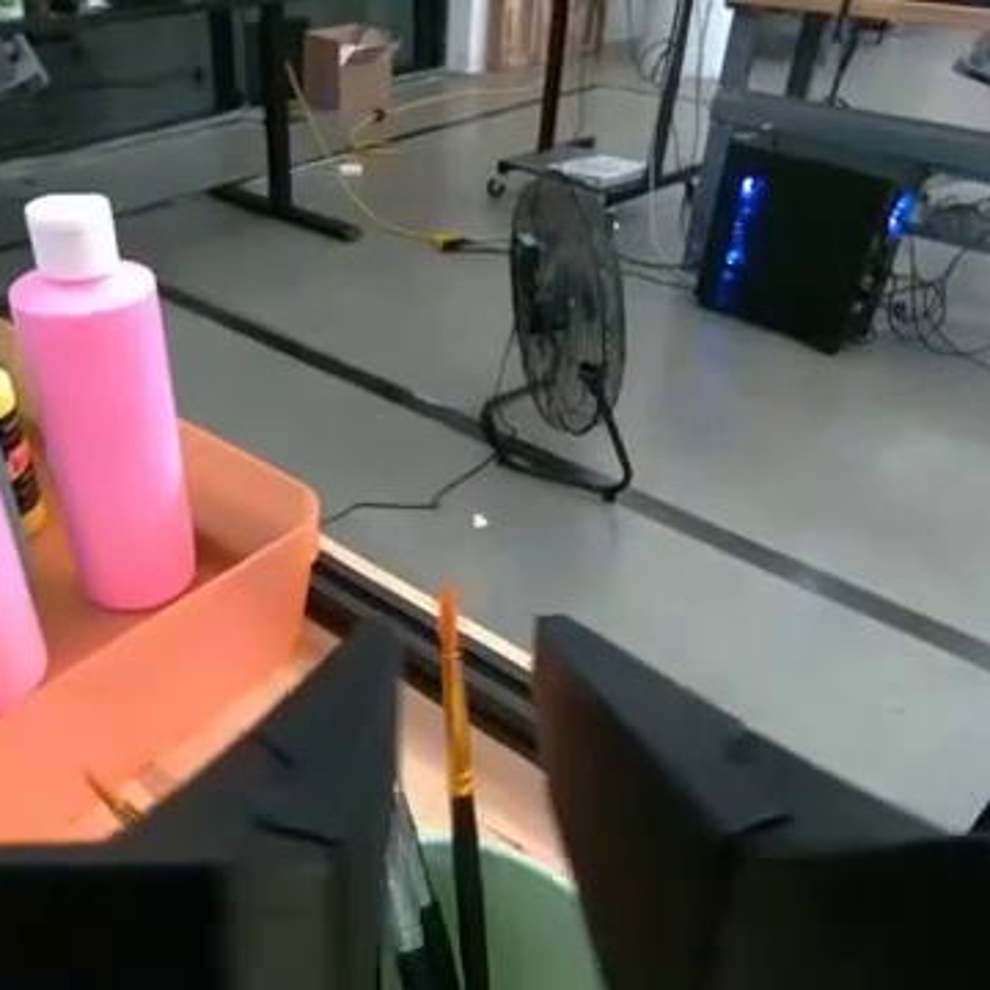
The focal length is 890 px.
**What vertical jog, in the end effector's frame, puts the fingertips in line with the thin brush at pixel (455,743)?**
0.042 meters down.

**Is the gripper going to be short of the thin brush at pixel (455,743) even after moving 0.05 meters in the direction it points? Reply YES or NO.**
NO.

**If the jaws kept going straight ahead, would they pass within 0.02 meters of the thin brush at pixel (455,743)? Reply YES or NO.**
NO.

